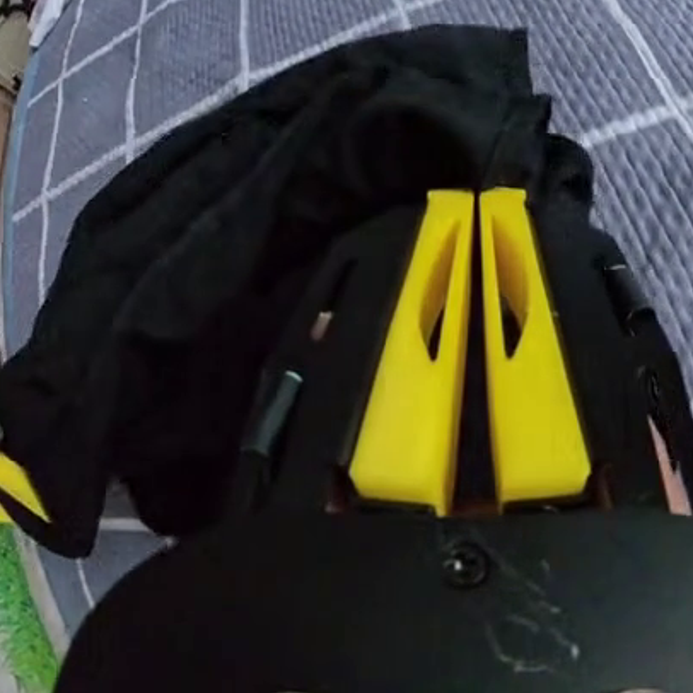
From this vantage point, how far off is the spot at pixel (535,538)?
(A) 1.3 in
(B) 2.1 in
B

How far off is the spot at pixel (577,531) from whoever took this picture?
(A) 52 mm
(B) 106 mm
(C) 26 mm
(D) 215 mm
A

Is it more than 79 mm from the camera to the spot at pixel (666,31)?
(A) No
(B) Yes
B

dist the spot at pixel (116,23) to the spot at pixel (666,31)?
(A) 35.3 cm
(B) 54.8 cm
B

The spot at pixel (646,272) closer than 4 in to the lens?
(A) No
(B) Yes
A

